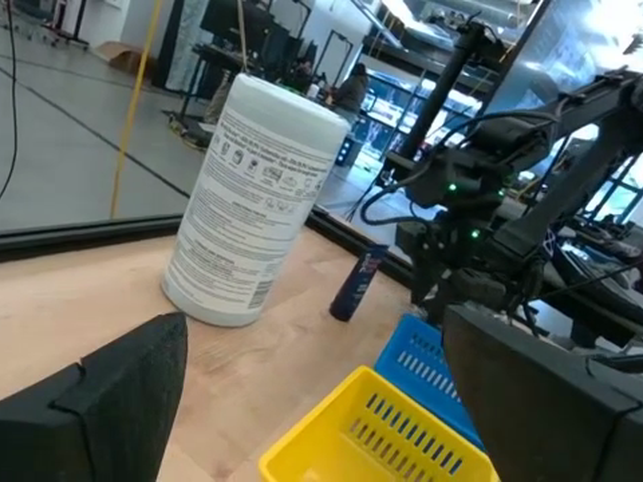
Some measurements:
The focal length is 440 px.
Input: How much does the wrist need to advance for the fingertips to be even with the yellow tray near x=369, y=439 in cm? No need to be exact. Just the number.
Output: 16
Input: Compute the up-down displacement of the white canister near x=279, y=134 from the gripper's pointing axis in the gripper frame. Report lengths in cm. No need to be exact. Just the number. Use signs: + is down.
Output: -2
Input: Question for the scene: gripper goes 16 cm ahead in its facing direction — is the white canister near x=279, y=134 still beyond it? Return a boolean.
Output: true
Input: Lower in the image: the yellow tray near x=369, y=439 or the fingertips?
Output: the yellow tray near x=369, y=439
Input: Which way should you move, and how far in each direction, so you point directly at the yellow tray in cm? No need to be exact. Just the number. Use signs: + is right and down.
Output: 6, 20
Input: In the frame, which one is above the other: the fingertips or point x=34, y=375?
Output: the fingertips
